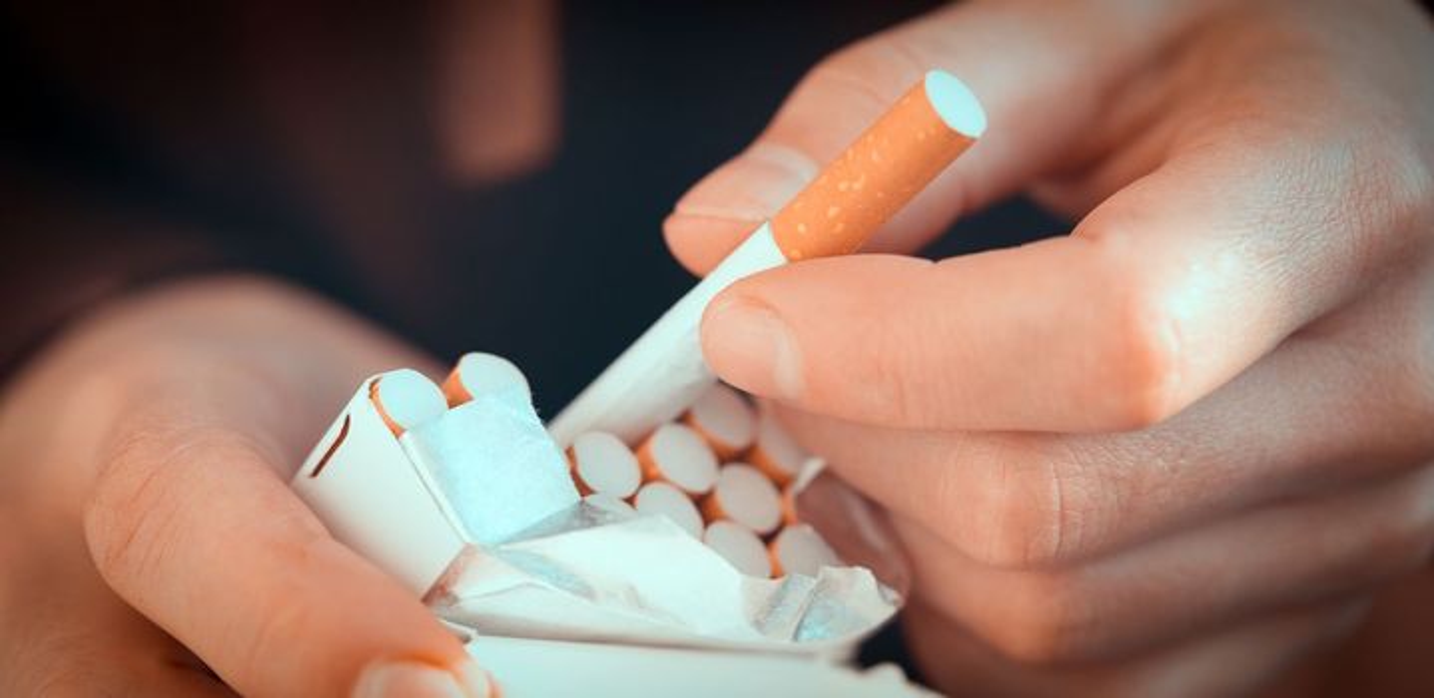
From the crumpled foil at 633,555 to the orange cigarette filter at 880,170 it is 5 cm.
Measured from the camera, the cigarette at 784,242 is 19 cm away.
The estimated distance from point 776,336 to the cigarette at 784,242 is 1 cm.
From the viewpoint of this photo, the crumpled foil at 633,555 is 18 cm away.
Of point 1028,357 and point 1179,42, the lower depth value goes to point 1028,357.
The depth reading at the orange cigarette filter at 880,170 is 18 cm.
